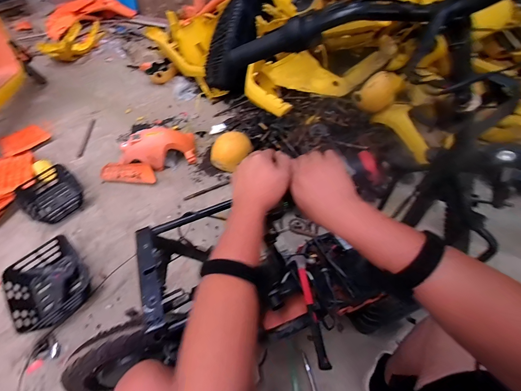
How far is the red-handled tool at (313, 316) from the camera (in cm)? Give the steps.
Edge pixels: (297, 252), (326, 370)
Actual size parallel to the image plane ~ 34.1 cm
Size in the image = sqrt((326 - 297)**2 + (370 - 252)**2) = 122 px
Focal length ~ 270 px
Depth = focal length * actual size / size in the image = 270 * 34.1 / 122 = 75.5 cm
